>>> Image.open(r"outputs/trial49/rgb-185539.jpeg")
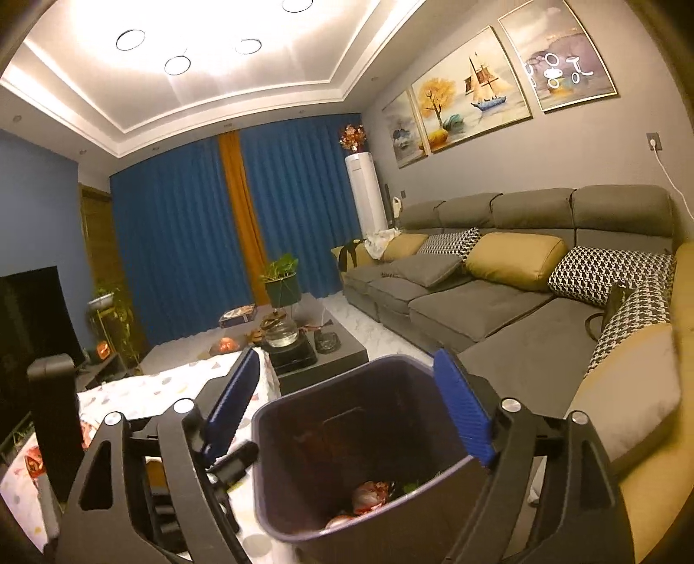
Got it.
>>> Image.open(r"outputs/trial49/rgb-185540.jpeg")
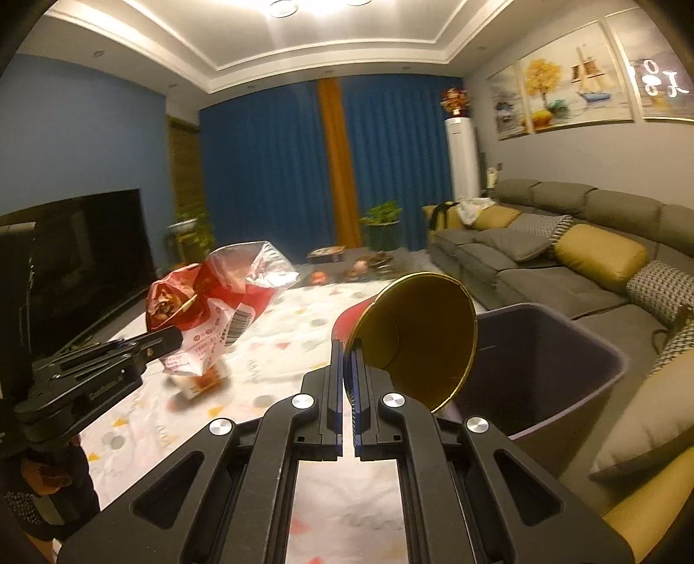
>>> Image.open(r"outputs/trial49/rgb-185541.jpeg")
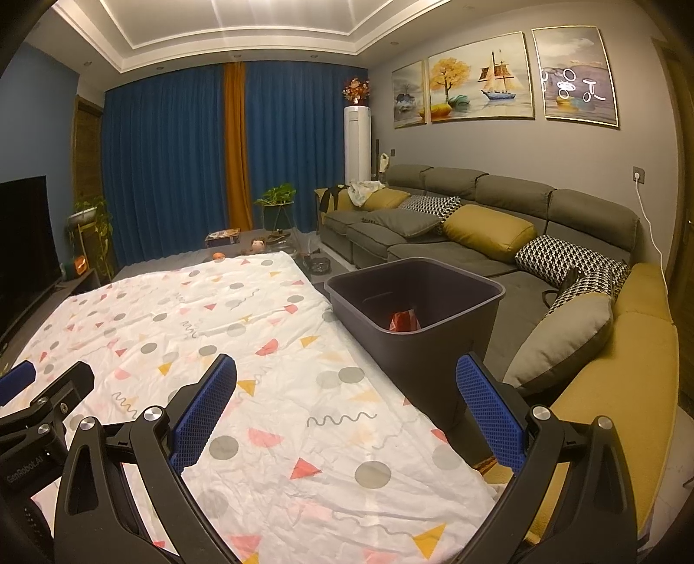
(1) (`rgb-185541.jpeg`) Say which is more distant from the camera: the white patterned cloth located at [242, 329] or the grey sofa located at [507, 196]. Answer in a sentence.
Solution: It's the grey sofa.
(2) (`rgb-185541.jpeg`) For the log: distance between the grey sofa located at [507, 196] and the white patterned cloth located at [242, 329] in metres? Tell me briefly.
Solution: roughly 1.81 m
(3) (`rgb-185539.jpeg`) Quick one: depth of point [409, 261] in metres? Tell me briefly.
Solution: About 1.94 m.
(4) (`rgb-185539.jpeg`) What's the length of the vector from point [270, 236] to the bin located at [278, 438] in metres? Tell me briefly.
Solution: About 3.04 m apart.
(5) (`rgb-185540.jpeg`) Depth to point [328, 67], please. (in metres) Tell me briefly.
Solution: Depth: 2.32 m.
